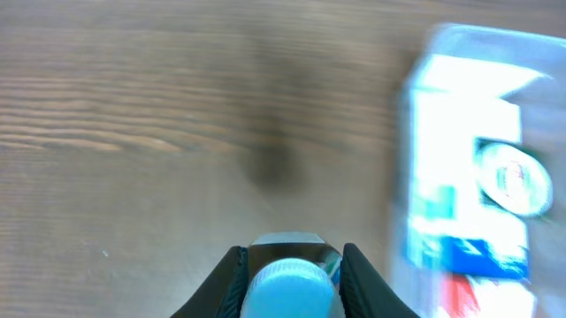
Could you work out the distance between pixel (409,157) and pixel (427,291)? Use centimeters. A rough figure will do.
13
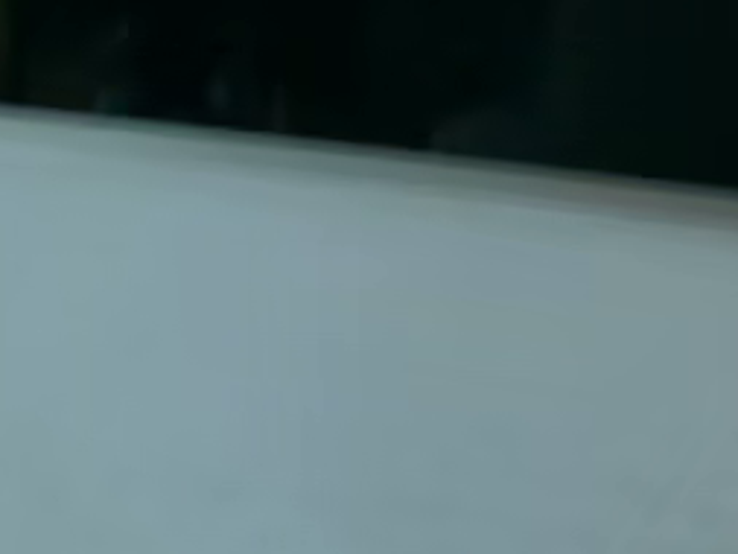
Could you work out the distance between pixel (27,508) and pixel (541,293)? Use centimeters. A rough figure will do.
37
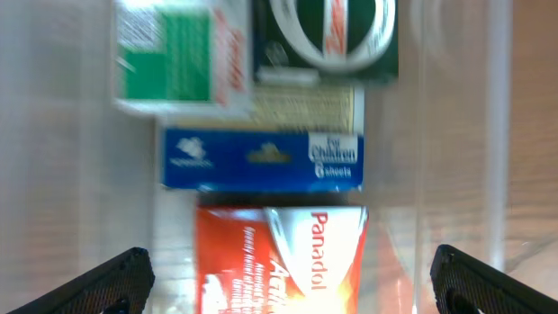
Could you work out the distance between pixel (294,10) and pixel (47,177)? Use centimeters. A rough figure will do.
15
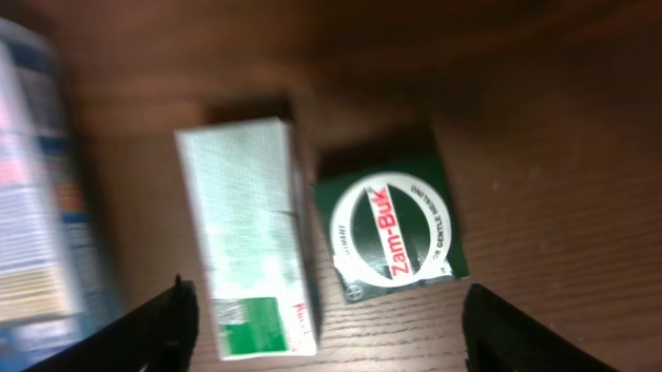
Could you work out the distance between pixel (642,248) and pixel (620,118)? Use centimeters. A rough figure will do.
7
